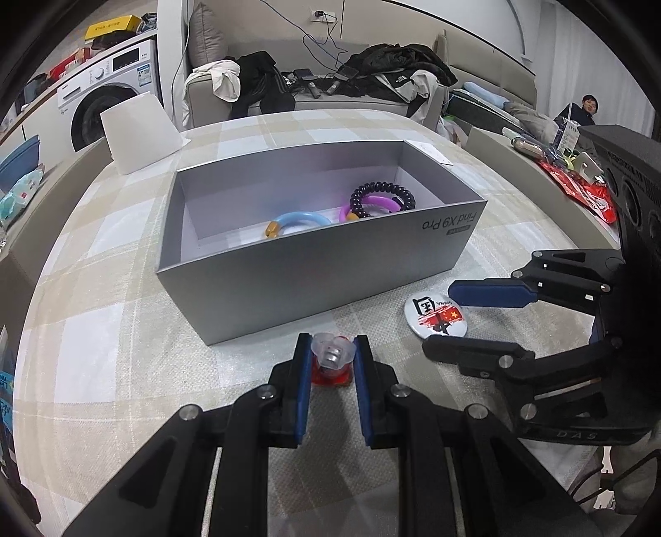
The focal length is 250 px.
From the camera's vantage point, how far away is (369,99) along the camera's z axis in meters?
1.04

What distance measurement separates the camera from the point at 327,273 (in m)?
0.12

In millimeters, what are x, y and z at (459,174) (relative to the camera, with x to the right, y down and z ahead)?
(180, -151, 302)

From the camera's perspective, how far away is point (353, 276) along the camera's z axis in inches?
5.20

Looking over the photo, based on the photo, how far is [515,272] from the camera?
0.13 meters

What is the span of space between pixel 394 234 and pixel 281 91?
1.21 m

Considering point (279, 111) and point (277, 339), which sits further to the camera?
point (279, 111)

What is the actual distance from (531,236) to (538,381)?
0.768 feet

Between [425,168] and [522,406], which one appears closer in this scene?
[522,406]

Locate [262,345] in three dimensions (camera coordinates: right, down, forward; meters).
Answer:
(-0.038, 0.035, 0.133)

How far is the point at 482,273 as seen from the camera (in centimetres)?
18.0

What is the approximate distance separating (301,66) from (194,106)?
0.71m

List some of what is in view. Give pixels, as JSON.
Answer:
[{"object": "blue ring", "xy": [294, 218]}]

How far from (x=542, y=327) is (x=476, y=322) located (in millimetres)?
71

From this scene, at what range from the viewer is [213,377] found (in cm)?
11.8

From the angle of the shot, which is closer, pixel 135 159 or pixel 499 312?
pixel 499 312

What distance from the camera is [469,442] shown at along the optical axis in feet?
0.18

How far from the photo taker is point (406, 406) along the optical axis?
7.0cm
